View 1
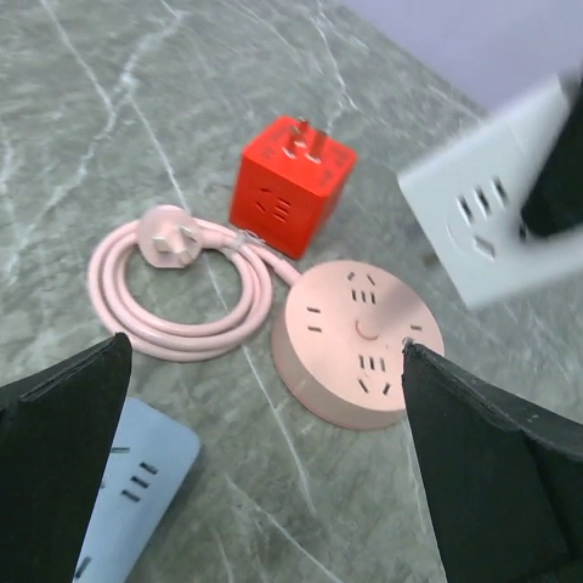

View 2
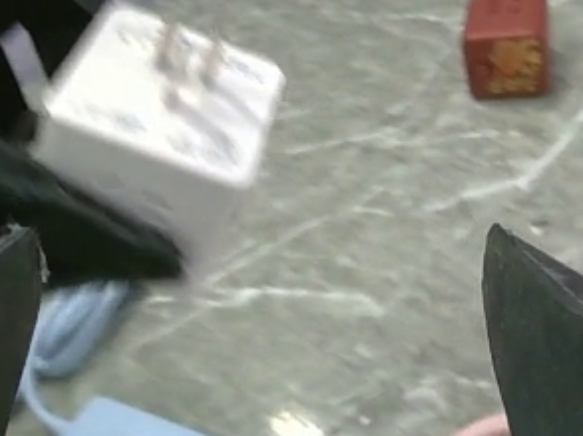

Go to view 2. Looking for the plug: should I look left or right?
left

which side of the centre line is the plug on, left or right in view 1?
left

